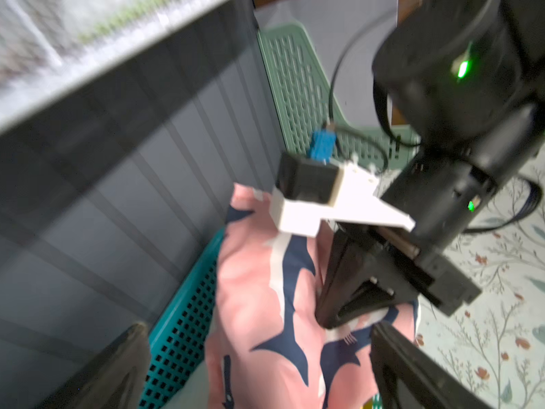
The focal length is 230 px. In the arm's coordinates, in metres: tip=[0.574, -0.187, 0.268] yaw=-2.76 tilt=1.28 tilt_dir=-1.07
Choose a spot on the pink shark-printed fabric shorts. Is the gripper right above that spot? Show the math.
Pink shark-printed fabric shorts: at (278, 362)
Where the gripper would land: (316, 385)
Offset right in the image ≈ -0.019 m
Offset up in the image ≈ 0.009 m
Image right, in the arm's axes = (cos(yaw), sin(yaw)) = (cos(-2.76), sin(-2.76)) = (-0.928, -0.372)
Image up, in the arm's axes = (-sin(yaw), cos(yaw)) = (0.372, -0.928)
Move = offset right * image right + offset up * image up = -0.019 * (-0.928, -0.372) + 0.009 * (0.372, -0.928) = (0.021, -0.001) m
New position = tip + move = (0.574, -0.187) + (0.021, -0.001) = (0.595, -0.188) m
Distance to move = sqrt(0.021^2 + (-0.001)^2) = 0.021 m
Lined up (within 0.02 m)? 0.021 >= 0.02, so no
